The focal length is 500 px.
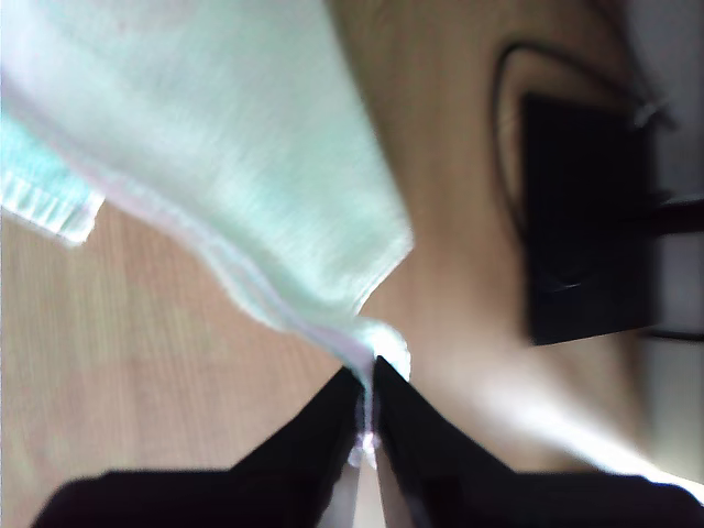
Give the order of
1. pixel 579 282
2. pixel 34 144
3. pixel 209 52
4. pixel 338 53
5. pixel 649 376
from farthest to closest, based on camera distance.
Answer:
1. pixel 649 376
2. pixel 579 282
3. pixel 338 53
4. pixel 209 52
5. pixel 34 144

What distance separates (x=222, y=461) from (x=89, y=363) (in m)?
0.076

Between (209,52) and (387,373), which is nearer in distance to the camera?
(387,373)

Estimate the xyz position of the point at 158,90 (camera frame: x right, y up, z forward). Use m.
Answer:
(-0.083, 0.073, 0.207)

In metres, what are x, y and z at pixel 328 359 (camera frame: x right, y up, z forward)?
(-0.017, -0.049, 0.266)

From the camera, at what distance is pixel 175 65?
210mm

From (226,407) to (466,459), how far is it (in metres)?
0.178

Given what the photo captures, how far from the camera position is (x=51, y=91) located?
0.187m

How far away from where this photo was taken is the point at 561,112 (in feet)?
1.213

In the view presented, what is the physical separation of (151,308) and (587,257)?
0.313 meters

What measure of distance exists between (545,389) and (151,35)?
13.03 inches

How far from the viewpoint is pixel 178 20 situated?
0.212 m

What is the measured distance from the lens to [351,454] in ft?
0.330

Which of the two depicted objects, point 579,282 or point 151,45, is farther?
point 579,282

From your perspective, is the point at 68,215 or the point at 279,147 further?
the point at 279,147

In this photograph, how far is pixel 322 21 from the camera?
0.261 meters

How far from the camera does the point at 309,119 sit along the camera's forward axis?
0.245 m

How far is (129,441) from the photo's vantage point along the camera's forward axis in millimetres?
212

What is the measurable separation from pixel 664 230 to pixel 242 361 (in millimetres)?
361

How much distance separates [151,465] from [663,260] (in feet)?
1.426

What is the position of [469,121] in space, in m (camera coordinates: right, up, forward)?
(0.071, 0.094, 0.324)

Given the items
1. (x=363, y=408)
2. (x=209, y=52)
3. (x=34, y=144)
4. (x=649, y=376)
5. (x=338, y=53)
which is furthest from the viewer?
(x=649, y=376)

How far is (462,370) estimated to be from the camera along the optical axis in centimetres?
32.0
